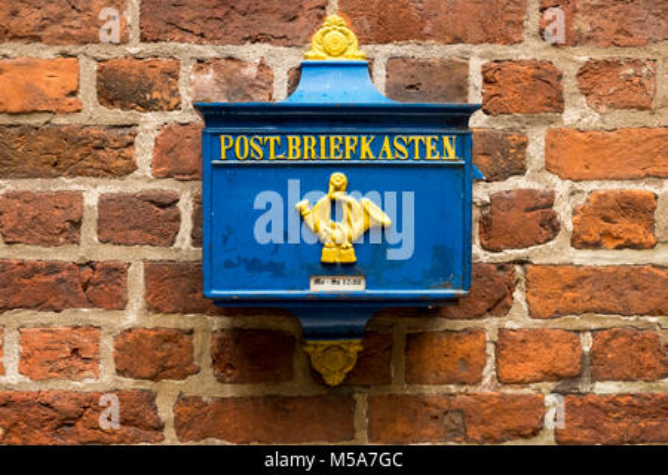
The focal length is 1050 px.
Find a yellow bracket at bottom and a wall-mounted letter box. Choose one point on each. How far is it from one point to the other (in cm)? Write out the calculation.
Yellow bracket at bottom: pixel (333, 358), depth ≈ 146.1 cm
Wall-mounted letter box: pixel (336, 201), depth ≈ 133.2 cm
Offset across the image ≈ 21.4 cm
Depth offset = 146.1 - 133.2 = 12.9 cm
Total distance = √(offset across the image² + depth offset²) = √(21.4² + 12.9²) = 25.0 cm
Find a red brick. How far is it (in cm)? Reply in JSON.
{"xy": [266, 419], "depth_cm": 149.2}
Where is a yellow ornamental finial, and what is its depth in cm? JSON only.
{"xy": [334, 42], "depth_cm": 144.0}
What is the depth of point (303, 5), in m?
1.481
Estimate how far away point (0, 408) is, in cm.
148.6
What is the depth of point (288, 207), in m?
1.331
